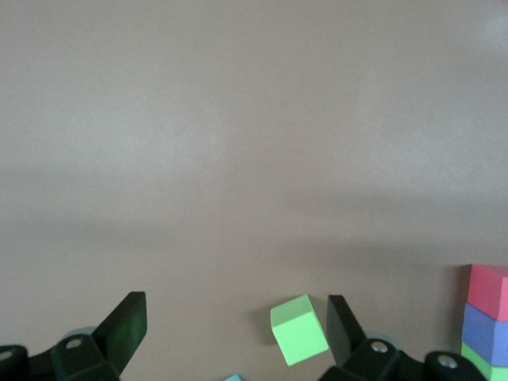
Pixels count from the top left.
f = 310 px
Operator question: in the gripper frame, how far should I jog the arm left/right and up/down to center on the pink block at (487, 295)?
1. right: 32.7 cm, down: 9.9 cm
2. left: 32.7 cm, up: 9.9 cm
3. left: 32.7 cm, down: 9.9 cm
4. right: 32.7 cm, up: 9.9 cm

1

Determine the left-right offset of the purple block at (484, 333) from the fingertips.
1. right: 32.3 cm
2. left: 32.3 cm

1

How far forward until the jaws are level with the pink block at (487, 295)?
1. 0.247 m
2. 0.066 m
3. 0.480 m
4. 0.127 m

1

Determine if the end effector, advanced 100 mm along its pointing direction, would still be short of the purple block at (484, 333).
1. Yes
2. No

1

